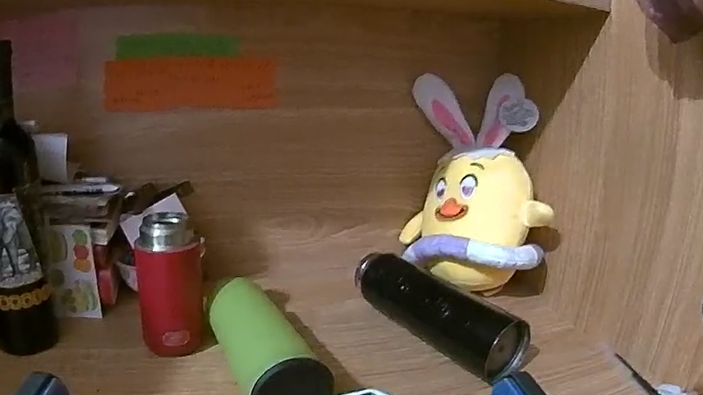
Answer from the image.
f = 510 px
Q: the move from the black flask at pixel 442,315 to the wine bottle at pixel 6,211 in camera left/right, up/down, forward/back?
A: 38.9 cm to the left, 9.5 cm up and 5.2 cm back
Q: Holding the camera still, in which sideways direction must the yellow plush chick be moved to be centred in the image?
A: Left
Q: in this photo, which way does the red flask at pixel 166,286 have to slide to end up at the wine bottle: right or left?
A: Left
